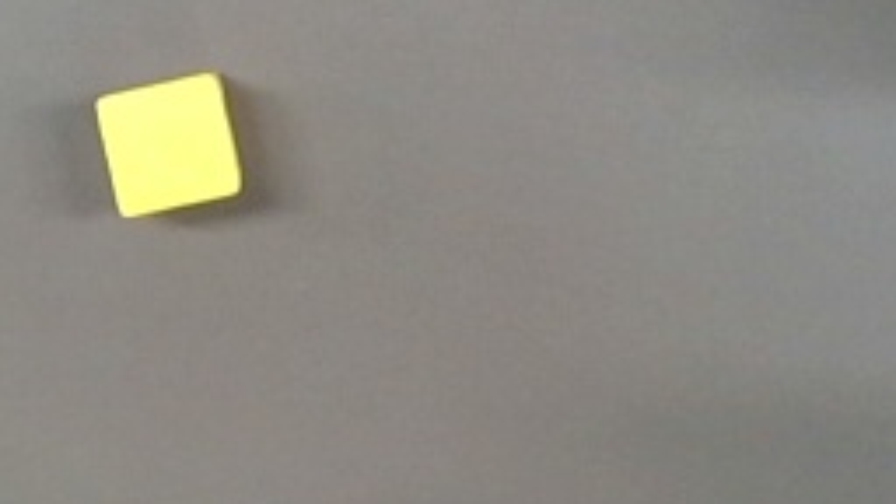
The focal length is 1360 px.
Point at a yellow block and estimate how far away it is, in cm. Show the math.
Position in the image: (169, 134)
Edge pixels: (106, 159), (233, 132)
Size in pixels = sqrt((233 - 106)**2 + (159 - 132)**2) = 130 px
Physical size ~ 5.2 cm
Distance = focal length * physical size / size in pixels = 1360 * 5.2 / 130 = 54.4 cm
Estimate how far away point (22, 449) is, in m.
0.60
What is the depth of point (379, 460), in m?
0.60
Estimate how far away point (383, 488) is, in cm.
60.2
